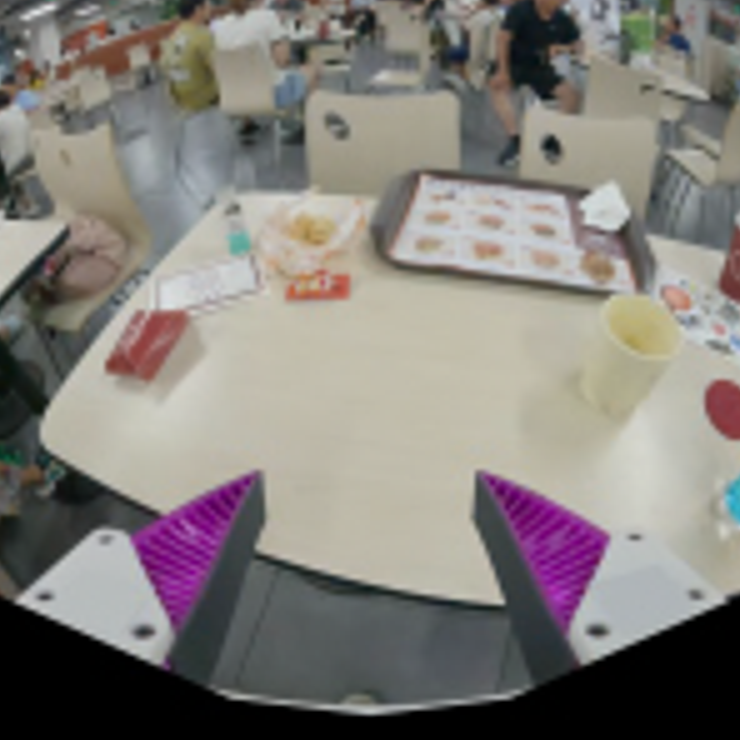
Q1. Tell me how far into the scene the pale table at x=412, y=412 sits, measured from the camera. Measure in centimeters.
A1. 44.2 cm

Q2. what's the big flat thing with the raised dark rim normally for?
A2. It's a serving tray, used for carrying food and drinks to a table.

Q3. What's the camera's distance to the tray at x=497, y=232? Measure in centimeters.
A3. 61.9 cm

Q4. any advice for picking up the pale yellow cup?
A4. Grip it gently around the sides and keep it upright, since it could crush or spill.

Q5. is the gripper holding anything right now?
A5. No, the jaws are empty.

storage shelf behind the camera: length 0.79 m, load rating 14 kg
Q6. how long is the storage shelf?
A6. 0.79 m

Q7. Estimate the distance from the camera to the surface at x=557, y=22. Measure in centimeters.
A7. 166.2 cm

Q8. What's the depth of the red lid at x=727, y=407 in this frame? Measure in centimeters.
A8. 39.6 cm

